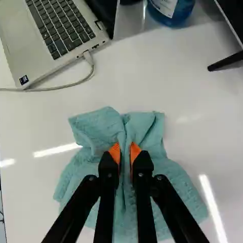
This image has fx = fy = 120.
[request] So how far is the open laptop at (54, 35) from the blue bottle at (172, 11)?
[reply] 9.9 inches
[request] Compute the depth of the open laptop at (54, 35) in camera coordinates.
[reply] 10.9 inches
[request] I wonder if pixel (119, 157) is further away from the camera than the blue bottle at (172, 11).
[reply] no
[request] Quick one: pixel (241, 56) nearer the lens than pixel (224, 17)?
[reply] yes
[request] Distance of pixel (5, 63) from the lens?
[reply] 11.2 inches
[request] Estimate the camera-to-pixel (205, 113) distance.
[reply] 8.5 inches
